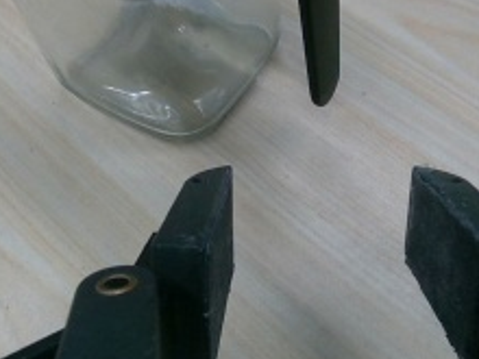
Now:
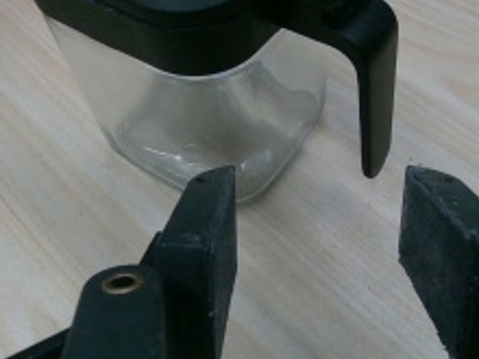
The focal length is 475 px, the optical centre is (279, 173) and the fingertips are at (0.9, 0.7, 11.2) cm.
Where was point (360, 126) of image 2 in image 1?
[306, 54]
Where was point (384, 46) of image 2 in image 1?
out of view
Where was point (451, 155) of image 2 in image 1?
[404, 89]
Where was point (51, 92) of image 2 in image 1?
out of view
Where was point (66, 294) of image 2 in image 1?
[16, 228]
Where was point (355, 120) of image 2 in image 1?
[302, 51]
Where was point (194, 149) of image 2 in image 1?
[145, 83]
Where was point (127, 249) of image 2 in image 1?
[78, 183]
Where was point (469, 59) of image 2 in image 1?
out of view
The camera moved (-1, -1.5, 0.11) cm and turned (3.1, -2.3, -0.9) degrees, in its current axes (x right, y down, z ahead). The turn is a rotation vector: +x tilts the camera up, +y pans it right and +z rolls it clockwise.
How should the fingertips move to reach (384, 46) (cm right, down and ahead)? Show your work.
Same point in image 1: out of view, so can't triangulate
Depth by eye ~ 11.9 cm
Right of the camera = (x - centre x) * depth / focal length = (384 - 279) * 11.9 / 475 = 2.6 cm
Down from the camera = (y - centre y) * depth / focal length = (46 - 173) * 11.9 / 475 = -3.2 cm
Offset = (right, down, depth) - fingertips = (2.6, -3.2, 11.9) - (0.9, 0.7, 11.2) = (1.7, -3.9, 0.7) cm
Between the fingers? no
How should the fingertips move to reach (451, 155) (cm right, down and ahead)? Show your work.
Same point in image 1: (404, 89)
Lens distortion: small
With the camera's turn undone = (404, 89) rotated by (-3.1, 2.3, 0.9) degrees = (425, 117)
Shift in y = 117 - 155 = -38 px
Pixels from centre = 117 - 173 = -56 px
Depth = (focal length * move down - pixels from centre * move ahead) / shift = (475 * (-1.5) - (-56) * 0.11) / (-38) = (-712.5 - (-6.16)) / (-38) = -706.34 / (-38) = 18.6 cm
Right of the camera = (x - centre x) * depth / focal length = (451 - 279) * 18.6 / 475 = 6.7 cm
Down from the camera = (y - centre y) * depth / focal length = (155 - 173) * 18.6 / 475 = -0.7 cm
Offset = (right, down, depth) - fingertips = (6.7, -0.7, 18.6) - (0.9, 0.7, 11.2) = (5.8, -1.4, 7.4) cm
Between the fingers? no
